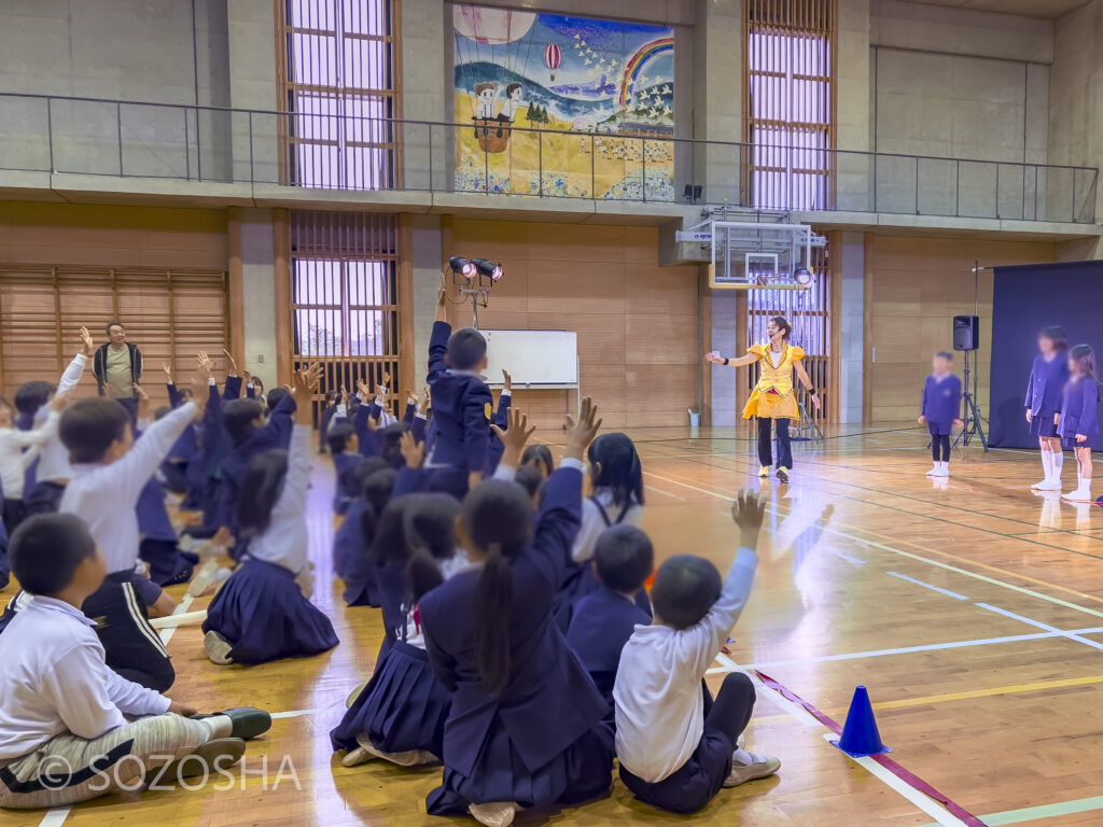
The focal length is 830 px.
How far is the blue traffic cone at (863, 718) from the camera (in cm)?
246.3
